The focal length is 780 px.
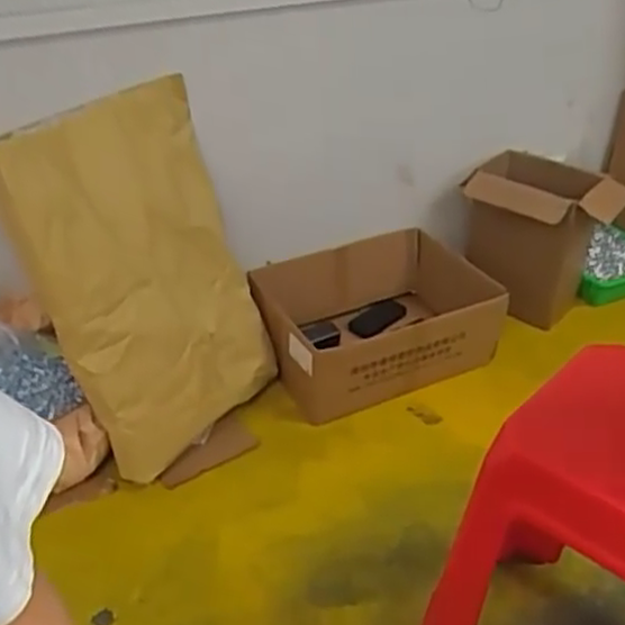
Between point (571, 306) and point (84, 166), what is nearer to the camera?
point (84, 166)

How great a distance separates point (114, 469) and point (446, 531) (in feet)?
2.226

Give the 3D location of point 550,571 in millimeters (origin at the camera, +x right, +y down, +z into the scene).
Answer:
(434, 473, 1432)

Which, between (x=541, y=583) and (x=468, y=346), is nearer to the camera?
(x=541, y=583)

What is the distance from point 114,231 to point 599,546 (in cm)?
101.1

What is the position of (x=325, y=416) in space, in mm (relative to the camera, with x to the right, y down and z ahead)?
(29, 238, 1788)

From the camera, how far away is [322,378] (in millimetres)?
1764

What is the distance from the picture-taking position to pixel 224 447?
169.3cm

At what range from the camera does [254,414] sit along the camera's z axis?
5.860 ft

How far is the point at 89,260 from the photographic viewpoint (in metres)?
1.472

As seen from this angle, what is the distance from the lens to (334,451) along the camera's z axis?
1.696m

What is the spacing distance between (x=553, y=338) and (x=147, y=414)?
1.084m

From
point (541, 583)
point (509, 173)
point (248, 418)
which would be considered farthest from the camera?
point (509, 173)

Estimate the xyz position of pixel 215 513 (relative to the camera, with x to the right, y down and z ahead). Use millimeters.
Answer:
(-191, 394, 1529)

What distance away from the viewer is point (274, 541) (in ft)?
4.874

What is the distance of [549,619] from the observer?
135.0 cm

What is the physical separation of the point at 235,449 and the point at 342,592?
422 millimetres

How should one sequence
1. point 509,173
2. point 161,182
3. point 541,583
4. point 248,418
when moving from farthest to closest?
point 509,173
point 248,418
point 161,182
point 541,583

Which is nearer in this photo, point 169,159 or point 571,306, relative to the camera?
point 169,159

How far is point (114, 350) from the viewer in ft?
4.931

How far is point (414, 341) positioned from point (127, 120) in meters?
0.758

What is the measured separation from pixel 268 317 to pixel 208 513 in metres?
0.475

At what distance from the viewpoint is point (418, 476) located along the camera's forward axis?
164.3 cm
